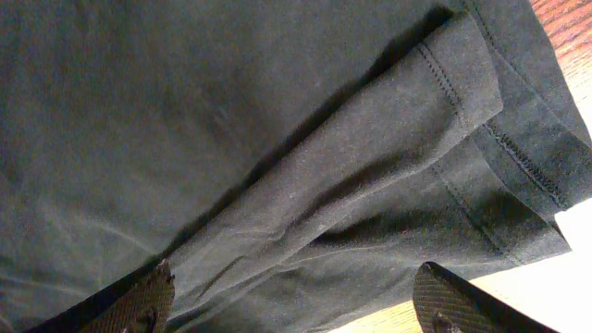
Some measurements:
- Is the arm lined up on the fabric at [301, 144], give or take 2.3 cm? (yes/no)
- Yes.
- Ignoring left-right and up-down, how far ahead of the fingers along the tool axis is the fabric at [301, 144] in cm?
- 9.3 cm.
